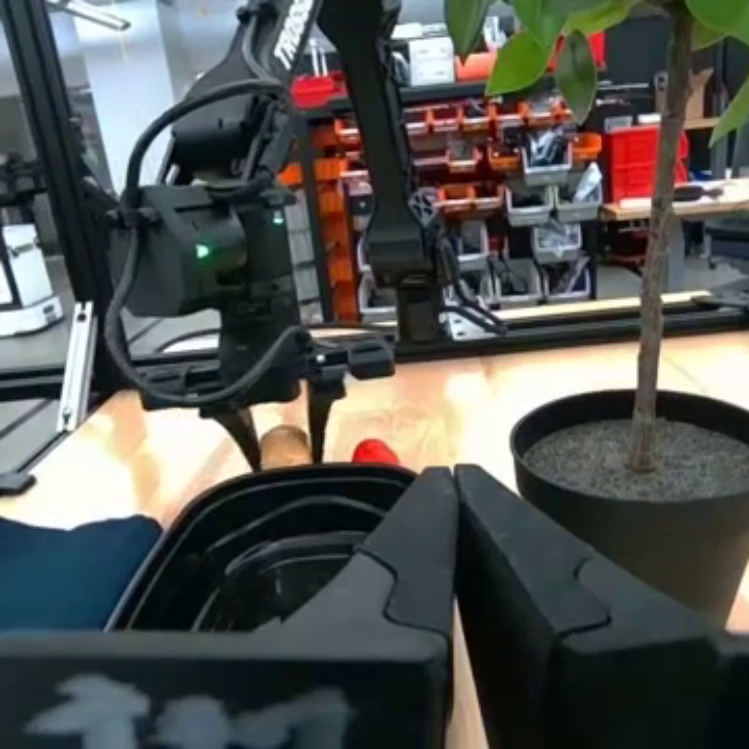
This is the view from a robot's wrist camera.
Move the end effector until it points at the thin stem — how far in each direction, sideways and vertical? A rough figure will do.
Right: 10 centimeters / up: 3 centimeters.
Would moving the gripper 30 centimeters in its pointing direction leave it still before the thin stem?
No.
